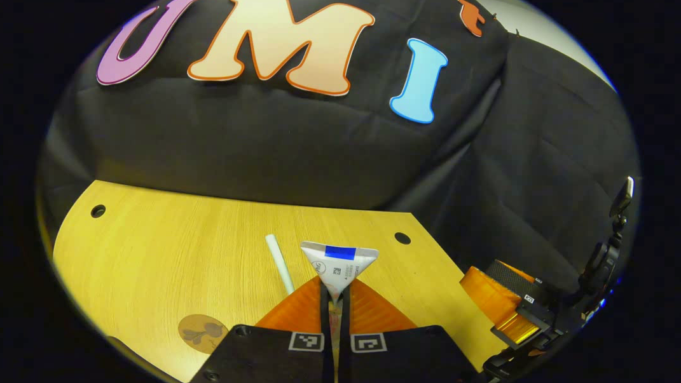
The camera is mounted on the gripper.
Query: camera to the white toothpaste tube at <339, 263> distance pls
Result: Roughly 12.2 centimeters
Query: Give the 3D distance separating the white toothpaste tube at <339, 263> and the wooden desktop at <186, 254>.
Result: Roughly 36.7 centimeters
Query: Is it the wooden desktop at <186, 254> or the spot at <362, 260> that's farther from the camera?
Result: The wooden desktop at <186, 254>
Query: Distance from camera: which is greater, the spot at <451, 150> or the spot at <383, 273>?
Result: The spot at <451, 150>
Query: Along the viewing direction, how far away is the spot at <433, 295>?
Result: Roughly 42.0 centimeters
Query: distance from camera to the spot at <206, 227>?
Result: Roughly 38.8 centimeters
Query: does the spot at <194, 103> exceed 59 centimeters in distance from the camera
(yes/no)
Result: No
